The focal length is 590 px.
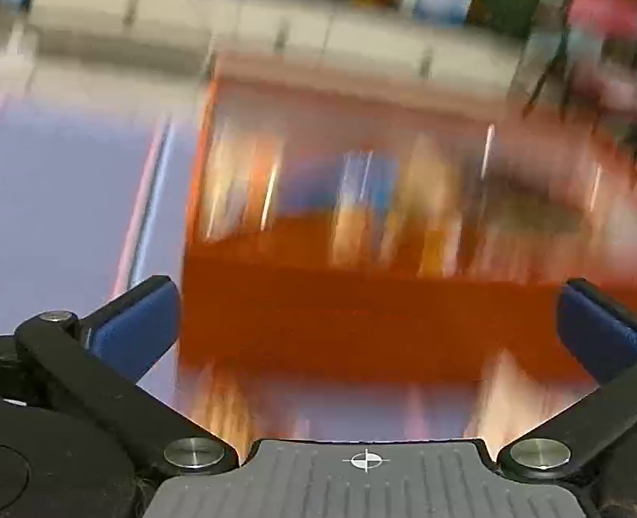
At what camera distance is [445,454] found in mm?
68

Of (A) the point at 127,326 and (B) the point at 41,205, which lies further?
(B) the point at 41,205

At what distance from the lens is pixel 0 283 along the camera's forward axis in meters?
0.311

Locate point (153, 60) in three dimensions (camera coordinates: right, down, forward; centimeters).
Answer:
(-45.4, -51.6, 147.1)

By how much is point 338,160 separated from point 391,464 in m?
0.333

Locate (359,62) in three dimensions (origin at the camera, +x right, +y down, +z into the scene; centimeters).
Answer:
(10.8, -52.8, 151.9)

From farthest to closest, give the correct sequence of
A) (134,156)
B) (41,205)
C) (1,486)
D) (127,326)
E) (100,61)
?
1. (100,61)
2. (134,156)
3. (41,205)
4. (127,326)
5. (1,486)

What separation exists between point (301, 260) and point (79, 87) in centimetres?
131.9

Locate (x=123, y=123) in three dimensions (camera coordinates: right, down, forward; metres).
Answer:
(-0.171, -0.112, 0.481)

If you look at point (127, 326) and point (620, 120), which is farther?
point (620, 120)

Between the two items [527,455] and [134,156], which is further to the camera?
[134,156]

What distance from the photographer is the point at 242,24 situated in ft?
4.672

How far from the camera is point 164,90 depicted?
1435mm

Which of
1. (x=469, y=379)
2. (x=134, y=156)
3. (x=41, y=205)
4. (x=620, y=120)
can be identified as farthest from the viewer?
(x=620, y=120)

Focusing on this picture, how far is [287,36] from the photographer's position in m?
1.454

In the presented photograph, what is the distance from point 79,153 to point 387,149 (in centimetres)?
24.0

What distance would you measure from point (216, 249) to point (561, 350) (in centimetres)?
18.8

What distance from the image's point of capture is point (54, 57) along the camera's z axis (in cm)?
141.1

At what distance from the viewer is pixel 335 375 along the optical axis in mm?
287

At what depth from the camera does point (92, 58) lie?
56.80 inches

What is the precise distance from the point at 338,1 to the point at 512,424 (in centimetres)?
138.7

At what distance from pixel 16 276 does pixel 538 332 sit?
0.961 ft

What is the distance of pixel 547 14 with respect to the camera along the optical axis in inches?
57.68
